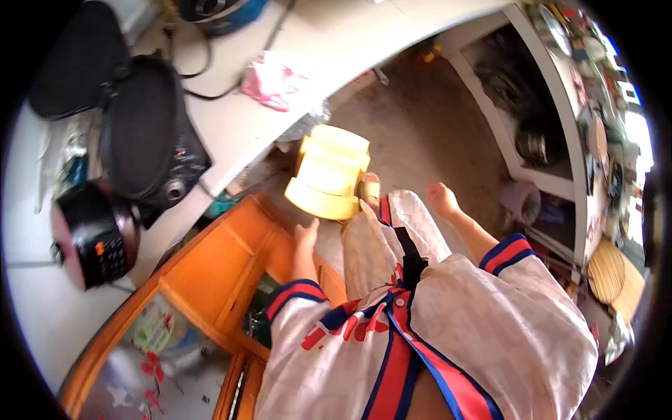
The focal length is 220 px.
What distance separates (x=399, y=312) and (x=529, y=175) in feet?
5.002

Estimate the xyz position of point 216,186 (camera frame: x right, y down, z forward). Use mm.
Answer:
(-256, -71, 431)

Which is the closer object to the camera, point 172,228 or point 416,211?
point 172,228

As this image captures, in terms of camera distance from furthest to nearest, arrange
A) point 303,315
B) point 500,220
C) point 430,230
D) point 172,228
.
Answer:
point 500,220 > point 430,230 > point 172,228 > point 303,315

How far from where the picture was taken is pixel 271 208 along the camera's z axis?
107.6 cm

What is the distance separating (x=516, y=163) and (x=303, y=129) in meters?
1.391

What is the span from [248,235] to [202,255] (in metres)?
0.265

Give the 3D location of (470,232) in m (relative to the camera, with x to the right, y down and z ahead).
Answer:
(0.287, 0.029, 0.374)

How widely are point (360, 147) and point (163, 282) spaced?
88.2 centimetres

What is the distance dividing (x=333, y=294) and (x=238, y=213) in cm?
55.8

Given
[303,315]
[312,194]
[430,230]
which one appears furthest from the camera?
[312,194]

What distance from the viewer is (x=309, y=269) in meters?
0.483

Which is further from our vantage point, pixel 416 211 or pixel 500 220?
pixel 500 220

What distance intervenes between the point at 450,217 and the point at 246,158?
1.539ft

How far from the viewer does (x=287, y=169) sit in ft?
3.689

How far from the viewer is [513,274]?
0.233 metres

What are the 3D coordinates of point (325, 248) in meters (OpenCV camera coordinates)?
(-0.034, 0.181, 1.299)

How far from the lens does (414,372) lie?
172mm

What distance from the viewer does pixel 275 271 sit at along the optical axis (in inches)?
30.12

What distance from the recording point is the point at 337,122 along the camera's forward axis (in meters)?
1.093

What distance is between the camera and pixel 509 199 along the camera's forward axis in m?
1.154

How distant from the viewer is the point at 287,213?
111.5cm

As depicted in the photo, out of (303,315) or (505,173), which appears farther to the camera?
(505,173)
